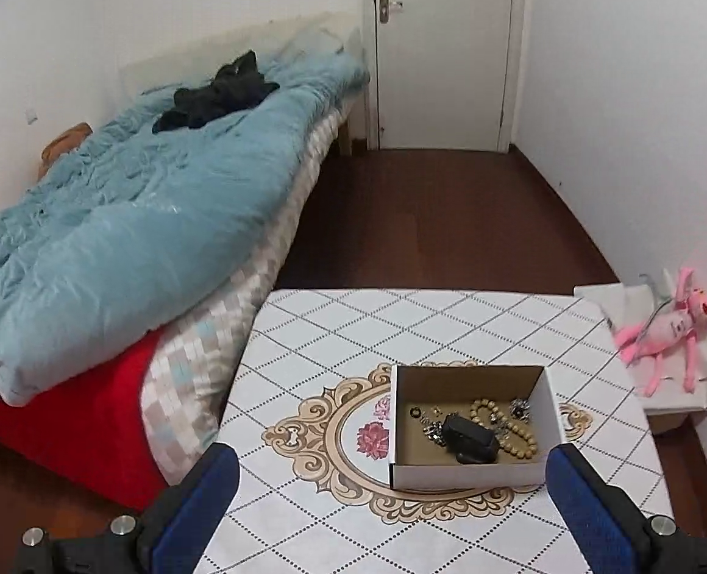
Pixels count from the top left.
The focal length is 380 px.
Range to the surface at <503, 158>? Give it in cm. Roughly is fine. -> Roughly 216 cm.
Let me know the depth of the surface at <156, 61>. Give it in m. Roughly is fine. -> Roughly 1.78 m.
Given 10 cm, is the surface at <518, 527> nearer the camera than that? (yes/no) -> No
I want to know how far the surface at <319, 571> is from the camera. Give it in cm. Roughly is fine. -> Approximately 29 cm.
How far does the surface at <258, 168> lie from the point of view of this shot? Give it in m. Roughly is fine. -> Looks like 0.71 m.
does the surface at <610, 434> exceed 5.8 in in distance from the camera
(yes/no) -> Yes
